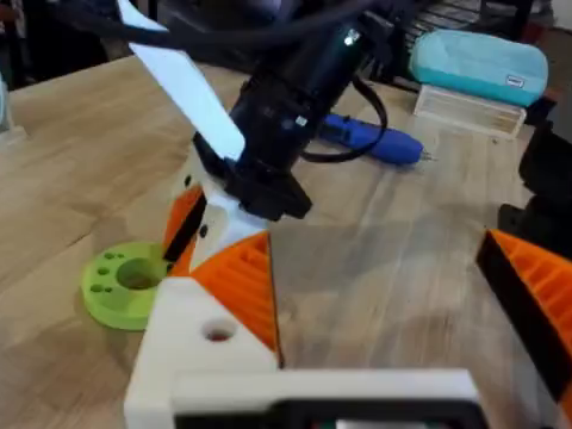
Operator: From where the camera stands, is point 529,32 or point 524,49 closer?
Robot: Point 524,49.
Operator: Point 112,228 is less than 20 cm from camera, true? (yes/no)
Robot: No.
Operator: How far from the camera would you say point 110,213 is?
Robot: 44.6 cm.
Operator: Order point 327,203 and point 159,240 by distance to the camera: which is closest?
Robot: Point 159,240.
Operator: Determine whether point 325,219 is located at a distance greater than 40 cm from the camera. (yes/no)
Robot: Yes.
